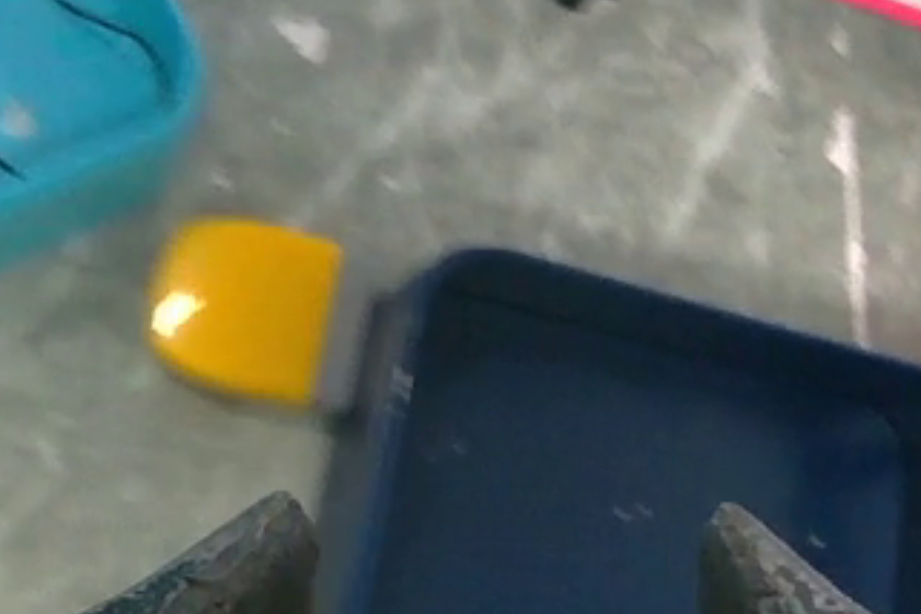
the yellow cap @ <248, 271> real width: 4.4 centimeters
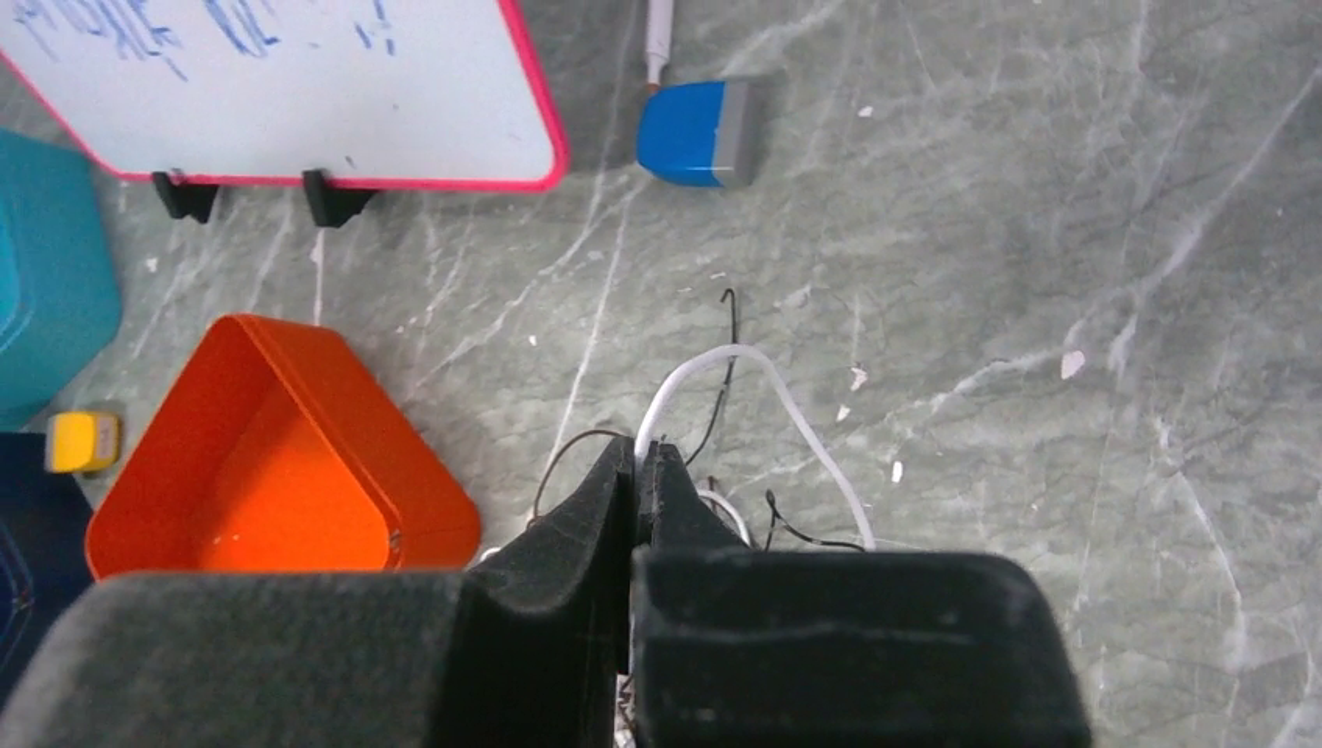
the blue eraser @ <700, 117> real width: 5.4 centimeters
